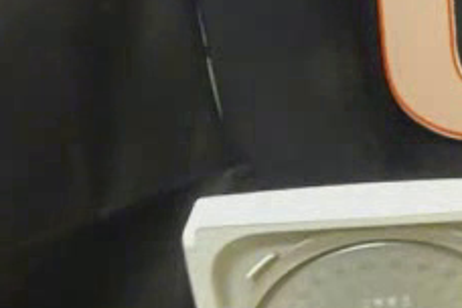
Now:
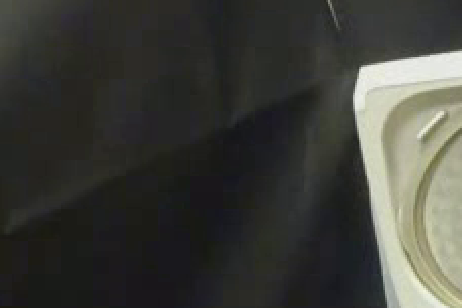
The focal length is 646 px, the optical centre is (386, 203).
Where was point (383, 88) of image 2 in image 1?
[214, 227]
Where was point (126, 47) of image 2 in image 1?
[0, 131]
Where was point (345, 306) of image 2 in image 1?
out of view
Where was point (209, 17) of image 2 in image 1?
[88, 102]
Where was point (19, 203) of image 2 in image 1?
out of view
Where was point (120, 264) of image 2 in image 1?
out of view
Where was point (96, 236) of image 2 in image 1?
out of view
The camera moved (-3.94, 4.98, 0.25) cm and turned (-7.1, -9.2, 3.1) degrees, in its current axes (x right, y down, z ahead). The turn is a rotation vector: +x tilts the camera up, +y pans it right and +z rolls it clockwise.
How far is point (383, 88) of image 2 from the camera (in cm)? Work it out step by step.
Same point in image 1: (214, 227)
Lens distortion: too large to triangulate
Depth: about 38.9 cm
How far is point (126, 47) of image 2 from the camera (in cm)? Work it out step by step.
Same point in image 1: (0, 131)
Lens distortion: too large to triangulate
Depth: about 69.7 cm
